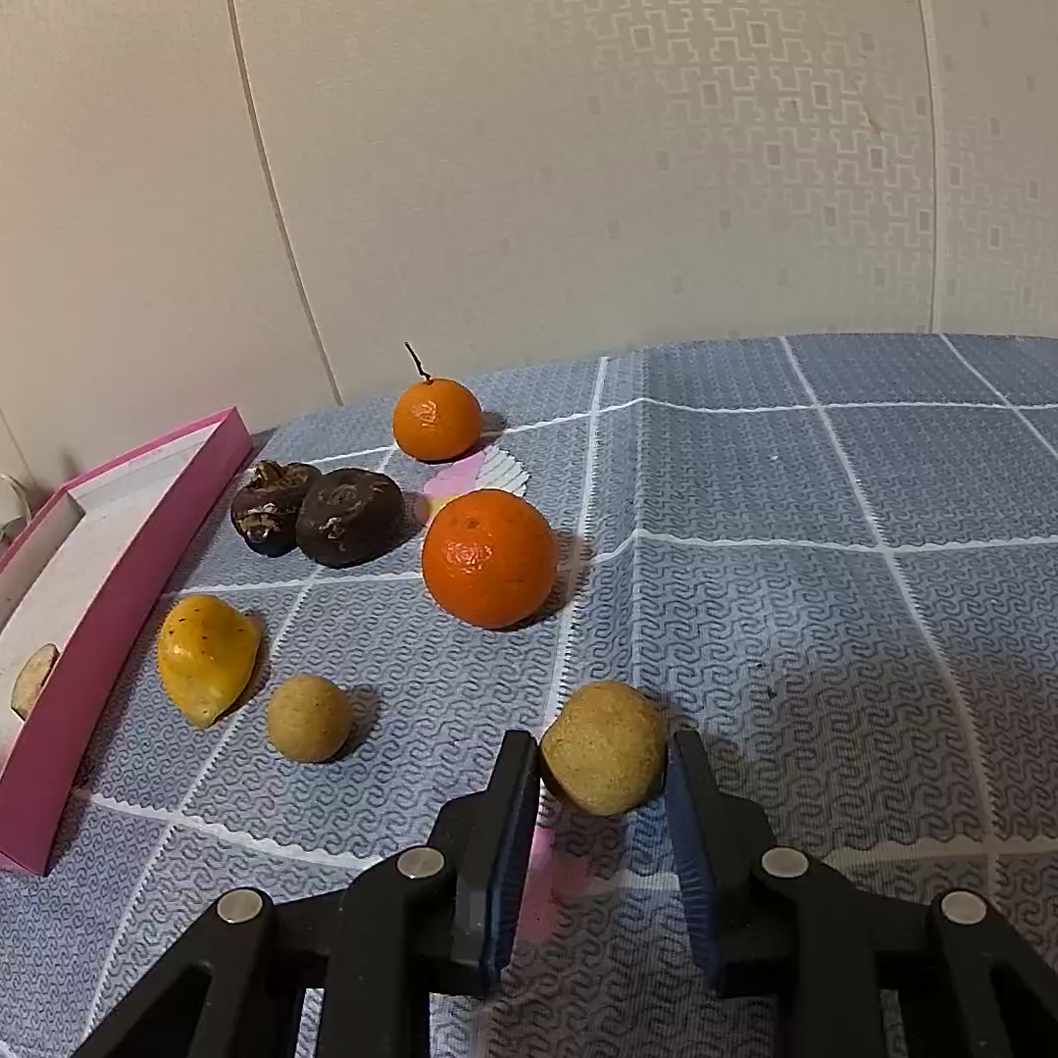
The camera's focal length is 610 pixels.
<question>Estimate the small tan round fruit at (604, 740)'s real width, not how big it looks in the image. Answer in a sentence.</question>
<answer>To grasp the small tan round fruit at (604, 740), the gripper must open about 22 millimetres.</answer>
<question>checking depth order, the small tan round fruit at (604, 740) or the yellow fruit at (207, 647) nearer the camera? Answer in a sentence.</question>
<answer>The small tan round fruit at (604, 740) and the yellow fruit at (207, 647) differ in depth, and the closer of them is the small tan round fruit.</answer>
